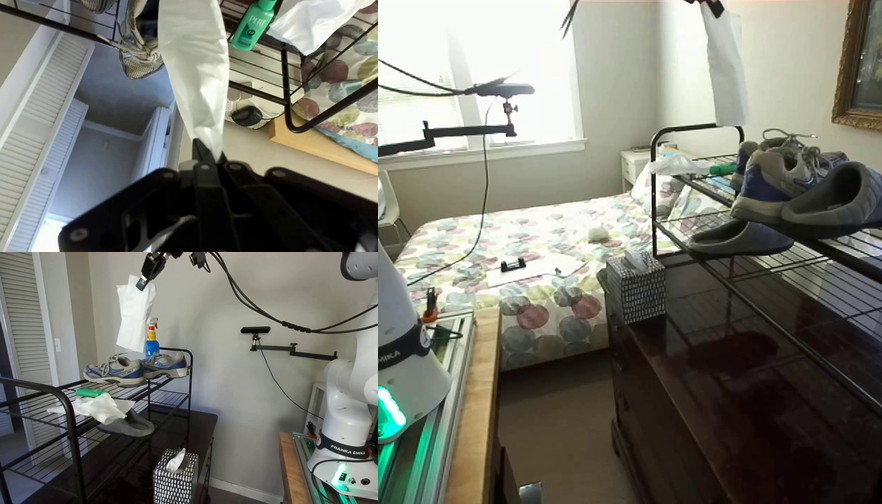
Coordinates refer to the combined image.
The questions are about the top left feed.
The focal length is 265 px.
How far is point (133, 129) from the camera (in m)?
3.203
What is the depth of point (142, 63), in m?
0.494
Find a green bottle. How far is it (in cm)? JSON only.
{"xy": [252, 25], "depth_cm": 42.2}
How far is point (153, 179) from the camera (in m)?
0.116
